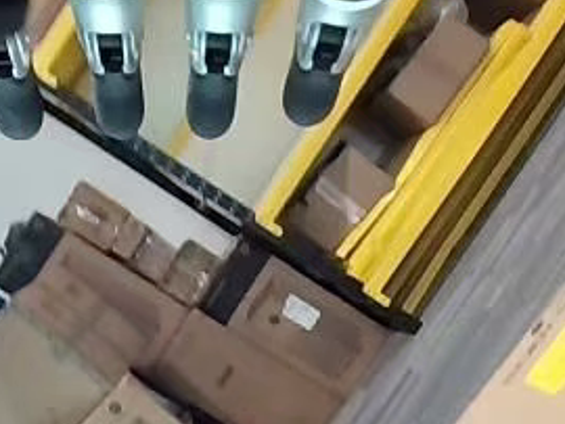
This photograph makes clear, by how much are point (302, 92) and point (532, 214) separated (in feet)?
5.827

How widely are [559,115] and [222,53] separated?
2.100 metres

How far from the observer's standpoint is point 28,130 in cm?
19.2

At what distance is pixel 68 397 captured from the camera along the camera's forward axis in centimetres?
146.5

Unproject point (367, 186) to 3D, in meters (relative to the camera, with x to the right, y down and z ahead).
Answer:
(0.239, -0.068, 2.061)

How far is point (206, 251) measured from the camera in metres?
2.087

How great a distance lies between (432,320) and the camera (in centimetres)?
194.0

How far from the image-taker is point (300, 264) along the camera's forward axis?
204.2 centimetres

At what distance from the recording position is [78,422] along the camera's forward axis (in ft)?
4.798

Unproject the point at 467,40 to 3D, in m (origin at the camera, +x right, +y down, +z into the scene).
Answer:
(0.514, -0.483, 2.145)

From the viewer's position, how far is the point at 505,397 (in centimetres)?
39.3

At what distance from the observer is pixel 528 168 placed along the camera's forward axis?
2062 millimetres

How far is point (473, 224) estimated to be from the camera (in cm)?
212.8

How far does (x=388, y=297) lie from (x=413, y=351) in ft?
0.673

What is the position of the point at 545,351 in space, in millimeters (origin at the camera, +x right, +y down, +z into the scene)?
(144, 80, 396)
